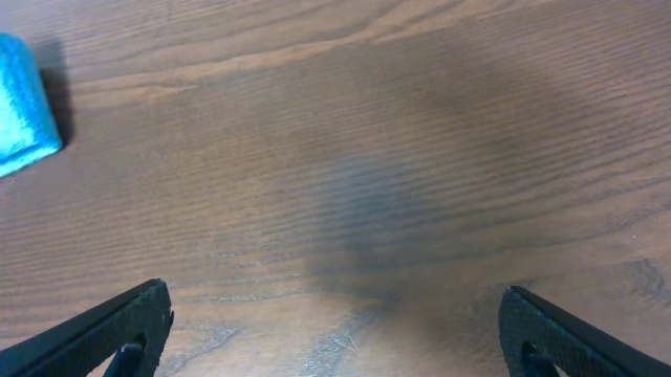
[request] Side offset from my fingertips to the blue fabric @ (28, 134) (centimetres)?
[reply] 22.2 to the left
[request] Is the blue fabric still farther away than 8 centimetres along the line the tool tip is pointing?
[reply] Yes
